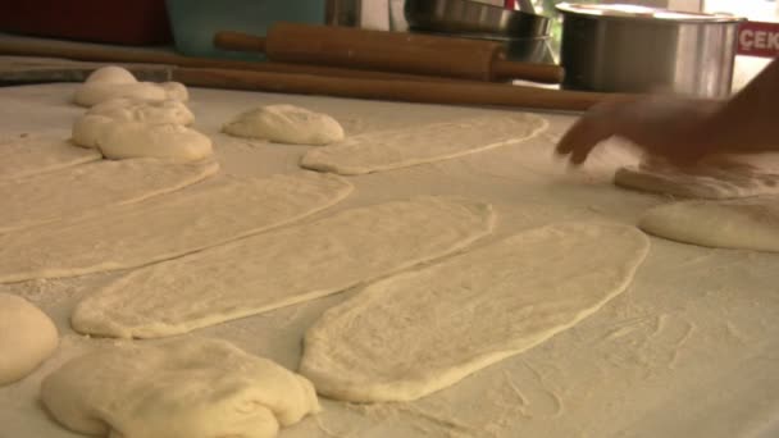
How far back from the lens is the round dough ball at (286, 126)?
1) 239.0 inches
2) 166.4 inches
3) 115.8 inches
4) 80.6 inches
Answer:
4
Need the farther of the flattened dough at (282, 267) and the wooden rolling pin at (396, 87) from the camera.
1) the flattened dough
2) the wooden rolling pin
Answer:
2
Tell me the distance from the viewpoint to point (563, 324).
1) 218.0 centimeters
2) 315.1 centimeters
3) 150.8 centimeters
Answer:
3
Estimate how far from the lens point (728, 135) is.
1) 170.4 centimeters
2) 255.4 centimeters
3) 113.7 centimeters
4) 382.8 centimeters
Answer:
1
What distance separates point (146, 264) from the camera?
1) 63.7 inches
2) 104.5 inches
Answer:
1
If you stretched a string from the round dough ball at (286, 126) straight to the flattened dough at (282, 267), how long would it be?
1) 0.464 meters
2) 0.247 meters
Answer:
1
